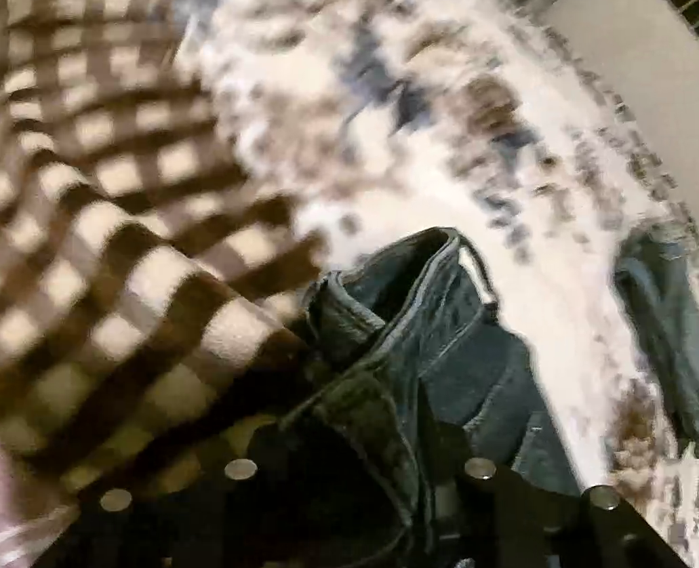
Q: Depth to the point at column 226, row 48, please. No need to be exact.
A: 25 cm.
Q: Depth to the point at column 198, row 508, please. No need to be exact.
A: 7 cm.
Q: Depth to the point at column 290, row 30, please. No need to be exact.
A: 29 cm.
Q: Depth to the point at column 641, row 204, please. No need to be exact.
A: 67 cm.
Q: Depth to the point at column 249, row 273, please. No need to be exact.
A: 19 cm.
